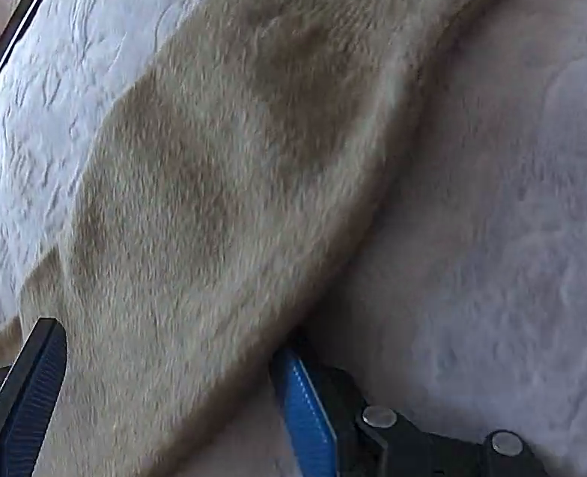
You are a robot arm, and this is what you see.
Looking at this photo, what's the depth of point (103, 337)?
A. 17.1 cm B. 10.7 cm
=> A
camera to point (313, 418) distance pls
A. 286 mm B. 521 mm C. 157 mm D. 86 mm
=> D
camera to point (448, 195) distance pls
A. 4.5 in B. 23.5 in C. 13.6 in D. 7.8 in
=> A
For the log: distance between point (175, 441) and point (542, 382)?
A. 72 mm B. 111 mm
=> B
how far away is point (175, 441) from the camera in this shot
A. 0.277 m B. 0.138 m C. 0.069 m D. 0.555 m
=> B
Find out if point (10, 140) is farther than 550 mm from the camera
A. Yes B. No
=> B
